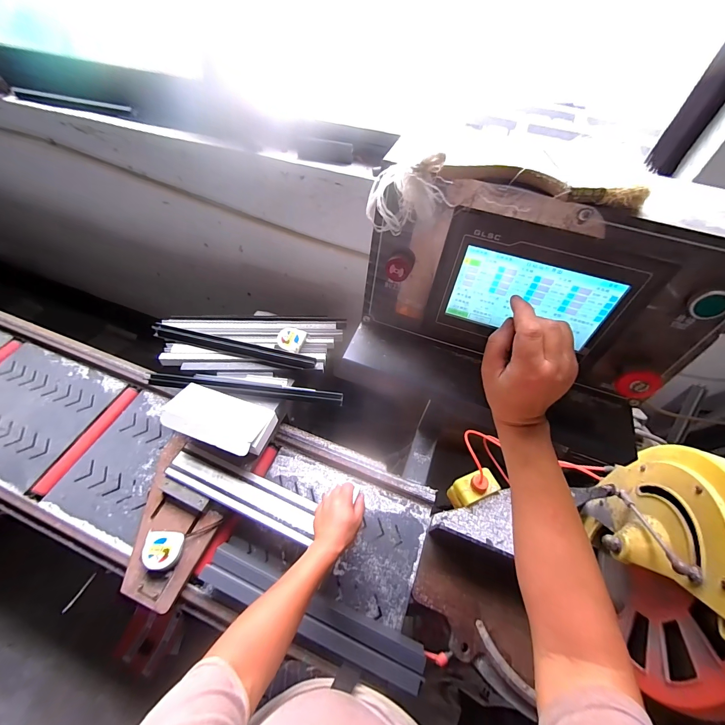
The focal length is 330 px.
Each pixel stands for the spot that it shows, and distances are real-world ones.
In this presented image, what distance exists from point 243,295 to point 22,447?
0.75 metres

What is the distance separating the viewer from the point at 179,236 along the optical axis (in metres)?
1.17

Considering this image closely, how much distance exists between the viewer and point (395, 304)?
420 mm

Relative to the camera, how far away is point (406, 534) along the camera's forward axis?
74.8 cm

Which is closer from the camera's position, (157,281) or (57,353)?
(57,353)

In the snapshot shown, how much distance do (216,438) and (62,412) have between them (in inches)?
21.12

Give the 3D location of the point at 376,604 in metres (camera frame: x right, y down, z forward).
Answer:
(0.028, 0.492, 0.672)

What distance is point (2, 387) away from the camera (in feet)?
3.09

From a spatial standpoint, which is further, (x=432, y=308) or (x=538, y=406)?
(x=432, y=308)

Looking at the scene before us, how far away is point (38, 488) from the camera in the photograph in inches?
30.62

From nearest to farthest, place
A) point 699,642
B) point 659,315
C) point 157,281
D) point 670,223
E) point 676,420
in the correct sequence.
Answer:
point 670,223 → point 659,315 → point 699,642 → point 676,420 → point 157,281

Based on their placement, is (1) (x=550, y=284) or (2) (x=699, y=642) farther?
(2) (x=699, y=642)

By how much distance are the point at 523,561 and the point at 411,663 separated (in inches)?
17.08

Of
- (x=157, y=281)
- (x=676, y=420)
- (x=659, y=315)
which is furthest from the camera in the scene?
(x=157, y=281)

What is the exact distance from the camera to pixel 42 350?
0.99 metres

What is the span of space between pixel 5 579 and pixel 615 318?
1922 millimetres

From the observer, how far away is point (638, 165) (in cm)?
65.0

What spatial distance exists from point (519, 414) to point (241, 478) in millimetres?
605

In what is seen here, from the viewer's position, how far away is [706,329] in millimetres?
320

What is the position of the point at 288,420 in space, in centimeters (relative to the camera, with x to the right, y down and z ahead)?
(-20.3, 16.0, 90.7)

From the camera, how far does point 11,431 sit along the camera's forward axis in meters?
0.86

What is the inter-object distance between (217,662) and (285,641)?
0.09 metres

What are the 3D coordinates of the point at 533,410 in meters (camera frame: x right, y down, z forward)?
(0.176, 0.050, 0.341)
